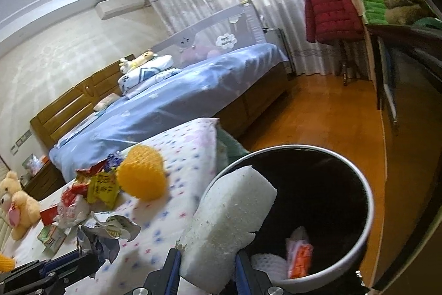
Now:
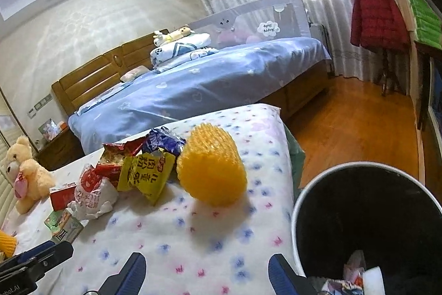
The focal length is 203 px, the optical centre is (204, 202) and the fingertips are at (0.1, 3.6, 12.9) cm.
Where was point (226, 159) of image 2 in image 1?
[145, 166]
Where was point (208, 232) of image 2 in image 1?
[142, 218]
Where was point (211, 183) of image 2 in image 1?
[139, 184]
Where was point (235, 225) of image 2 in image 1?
[158, 210]
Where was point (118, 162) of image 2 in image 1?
[87, 182]
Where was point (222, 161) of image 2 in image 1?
[142, 168]
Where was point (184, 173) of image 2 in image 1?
[121, 181]
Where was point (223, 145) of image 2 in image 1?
[146, 157]
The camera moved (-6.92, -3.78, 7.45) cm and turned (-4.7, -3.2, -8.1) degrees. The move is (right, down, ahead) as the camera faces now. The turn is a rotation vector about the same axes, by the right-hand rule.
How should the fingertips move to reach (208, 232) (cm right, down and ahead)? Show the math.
In image 1: (142, 218)
Lens distortion: small
Without the rotation = (142, 218) rotated by (4.7, 3.2, 8.1) degrees = (154, 193)
Shift in x = 154 - 208 = -54 px
Pixels from centre = 154 - 204 = -50 px
Depth = (focal length · move right - pixels from centre · move ahead) / shift = (203 · (-6.92) - (-50) · 7.45) / (-54) = (-1404.76 - (-372.5)) / (-54) = -1032.26 / (-54) = 19.1 cm
Right of the camera = (x - centre x) · depth / focal length = (208 - 204) · 19.1 / 203 = 0.4 cm
Down from the camera = (y - centre y) · depth / focal length = (232 - 202) · 19.1 / 203 = 2.8 cm
From the fingertips = (right, down, depth) - fingertips = (0.4, 2.8, 19.1) - (0.1, 3.6, 12.9) = (0.3, -0.8, 6.2) cm
Between the fingers? no
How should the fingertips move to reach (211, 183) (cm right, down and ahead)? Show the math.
In image 1: (139, 184)
Lens distortion: too large to triangulate
Estimated depth ≈ 17.1 cm
Right of the camera = (x - centre x) · depth / focal length = (211 - 204) · 17.1 / 203 = 0.6 cm
Down from the camera = (y - centre y) · depth / focal length = (183 - 202) · 17.1 / 203 = -1.6 cm
From the fingertips = (right, down, depth) - fingertips = (0.6, -1.6, 17.1) - (0.1, 3.6, 12.9) = (0.5, -5.2, 4.2) cm
Between the fingers? no
